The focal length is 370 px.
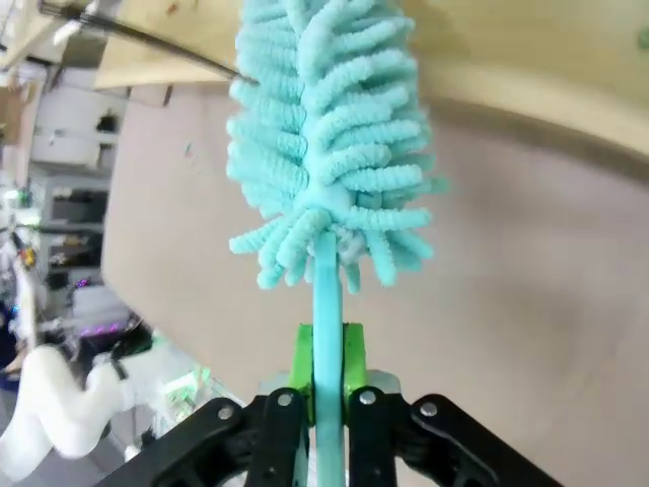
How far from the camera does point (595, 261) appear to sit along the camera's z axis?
0.964ft

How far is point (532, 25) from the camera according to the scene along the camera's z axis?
0.584 feet

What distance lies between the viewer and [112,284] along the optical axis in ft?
2.573

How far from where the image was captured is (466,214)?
0.365 m

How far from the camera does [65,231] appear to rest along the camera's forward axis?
1.772m

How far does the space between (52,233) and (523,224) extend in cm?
221.5

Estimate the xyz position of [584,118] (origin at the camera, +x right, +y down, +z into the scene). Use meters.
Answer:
(0.153, -0.078, 0.169)

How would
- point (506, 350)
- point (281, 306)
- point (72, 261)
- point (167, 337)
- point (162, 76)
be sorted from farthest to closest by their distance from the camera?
point (72, 261), point (167, 337), point (281, 306), point (162, 76), point (506, 350)

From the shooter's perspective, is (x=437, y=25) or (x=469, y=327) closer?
(x=437, y=25)

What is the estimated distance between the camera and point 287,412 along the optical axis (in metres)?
0.102

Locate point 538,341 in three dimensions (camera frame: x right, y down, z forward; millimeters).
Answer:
(221, 94, 328)

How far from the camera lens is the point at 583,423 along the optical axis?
0.296 meters

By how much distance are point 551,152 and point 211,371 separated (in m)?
0.601

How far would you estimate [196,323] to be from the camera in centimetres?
61.2

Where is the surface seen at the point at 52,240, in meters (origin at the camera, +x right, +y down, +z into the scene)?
(-1.562, -0.055, 1.695)

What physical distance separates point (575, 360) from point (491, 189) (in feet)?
0.661

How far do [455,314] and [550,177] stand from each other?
17.6cm

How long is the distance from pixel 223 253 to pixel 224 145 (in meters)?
0.170

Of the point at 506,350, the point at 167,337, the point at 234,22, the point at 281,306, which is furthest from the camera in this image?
the point at 167,337

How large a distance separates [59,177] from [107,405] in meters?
1.645

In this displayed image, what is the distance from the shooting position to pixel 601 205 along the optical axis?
287mm

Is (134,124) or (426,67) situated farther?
(134,124)

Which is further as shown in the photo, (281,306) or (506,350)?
(281,306)
